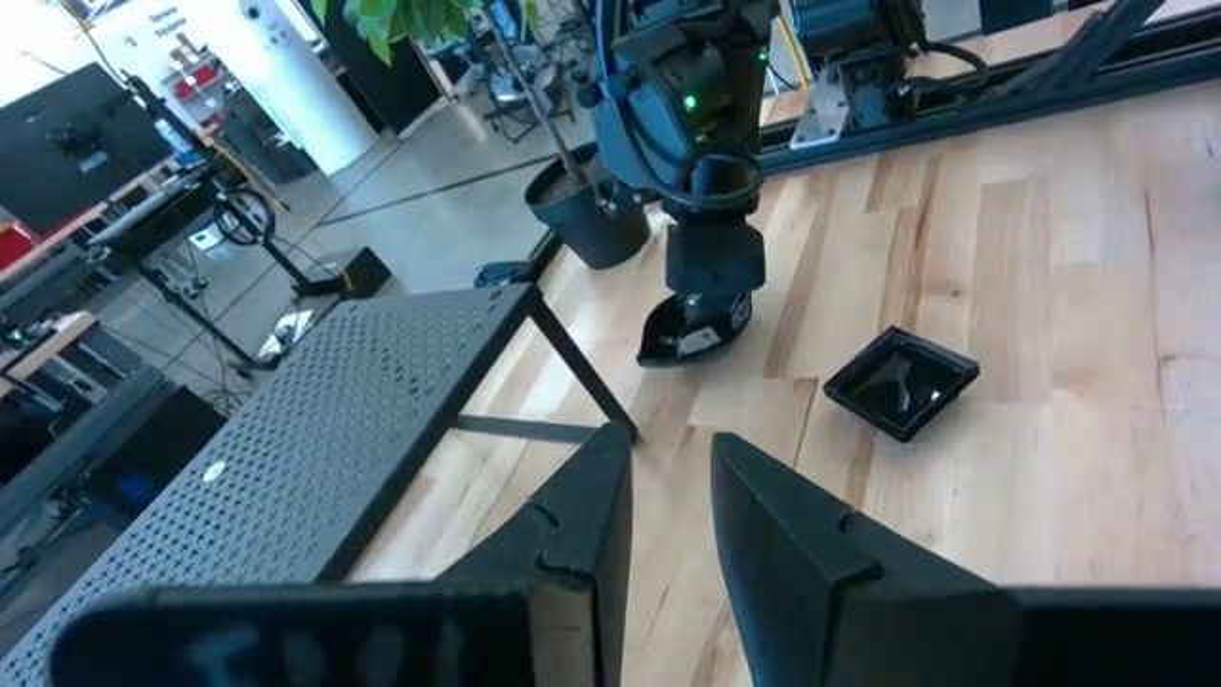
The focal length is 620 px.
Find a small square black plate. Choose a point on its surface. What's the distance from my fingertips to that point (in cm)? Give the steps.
Where the fingertips would meet: at (673, 456), depth ≈ 11.0 cm
Small square black plate: at (905, 374), depth ≈ 36.8 cm
Ahead = object depth - fingertip depth = 36.8 - 11.0 = 25.8 cm
Right of the fingertips ≈ 16.3 cm
Down from the fingertips ≈ -0.3 cm
Distance = sqrt(ahead^2 + right^2 + down^2) = sqrt(25.8^2 + 16.3^2 + (-0.3)^2) = 30.5 cm
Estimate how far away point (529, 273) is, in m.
0.71
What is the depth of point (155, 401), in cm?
223.9
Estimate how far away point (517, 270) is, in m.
0.70
